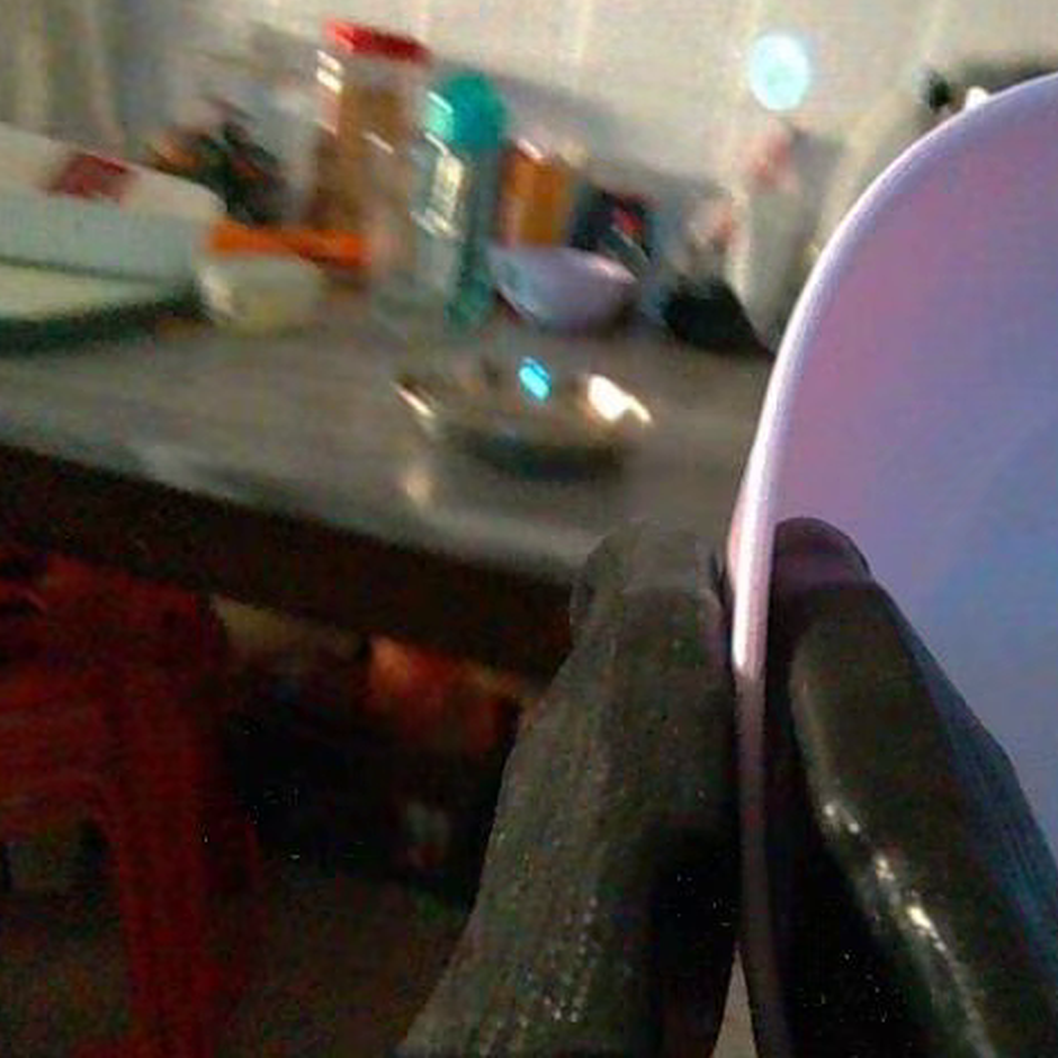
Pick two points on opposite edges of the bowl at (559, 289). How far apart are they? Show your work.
True span: about 13.8 cm
Edge pixels: (500, 289), (635, 289)
Span in pixels = 635 - 500 = 135 px
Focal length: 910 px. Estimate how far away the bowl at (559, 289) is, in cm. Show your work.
Distance = focal length * true span / span in pixels = 910 * 13.8 / 135 = 93.0 cm
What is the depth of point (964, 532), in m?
0.131
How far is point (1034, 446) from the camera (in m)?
0.130
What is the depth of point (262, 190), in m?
0.980
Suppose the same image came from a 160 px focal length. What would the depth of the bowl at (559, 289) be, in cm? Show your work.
Distance = focal length * true span / span in pixels = 160 * 13.8 / 135 = 16.4 cm
